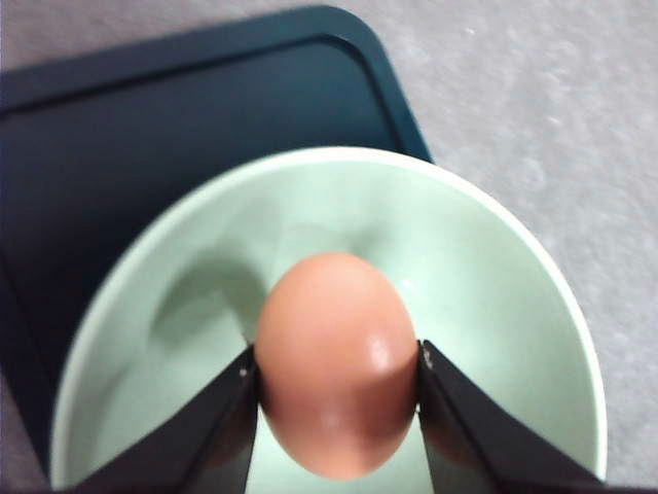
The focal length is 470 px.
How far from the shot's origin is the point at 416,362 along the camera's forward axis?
11.4 centimetres

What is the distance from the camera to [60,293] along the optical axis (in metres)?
0.15

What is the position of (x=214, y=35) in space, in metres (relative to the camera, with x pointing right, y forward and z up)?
(-0.047, 0.174, 0.078)

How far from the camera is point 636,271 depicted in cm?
22.7

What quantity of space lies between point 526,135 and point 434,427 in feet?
0.54

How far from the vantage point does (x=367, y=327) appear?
0.10 meters

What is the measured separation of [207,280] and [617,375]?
188 millimetres

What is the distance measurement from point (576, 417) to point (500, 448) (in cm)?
6.7

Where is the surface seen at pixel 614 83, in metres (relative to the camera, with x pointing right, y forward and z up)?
(0.141, 0.244, 0.084)

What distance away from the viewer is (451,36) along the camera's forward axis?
217 millimetres

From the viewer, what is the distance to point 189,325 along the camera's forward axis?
139 mm

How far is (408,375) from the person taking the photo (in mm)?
108

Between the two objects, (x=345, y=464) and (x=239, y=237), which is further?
(x=239, y=237)

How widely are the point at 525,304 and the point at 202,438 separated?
100 millimetres

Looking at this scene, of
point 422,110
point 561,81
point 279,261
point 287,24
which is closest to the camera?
point 279,261

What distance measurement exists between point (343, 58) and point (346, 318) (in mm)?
130

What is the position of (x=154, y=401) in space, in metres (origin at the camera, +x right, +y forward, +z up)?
(-0.051, 0.127, -0.042)

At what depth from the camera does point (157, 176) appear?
16.3 centimetres

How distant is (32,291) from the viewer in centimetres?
14.6

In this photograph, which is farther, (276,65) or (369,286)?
(276,65)

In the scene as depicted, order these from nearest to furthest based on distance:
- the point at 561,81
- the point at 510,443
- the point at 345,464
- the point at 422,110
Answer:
the point at 510,443, the point at 345,464, the point at 422,110, the point at 561,81

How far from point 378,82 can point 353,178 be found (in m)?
0.08

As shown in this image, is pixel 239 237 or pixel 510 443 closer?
pixel 510 443
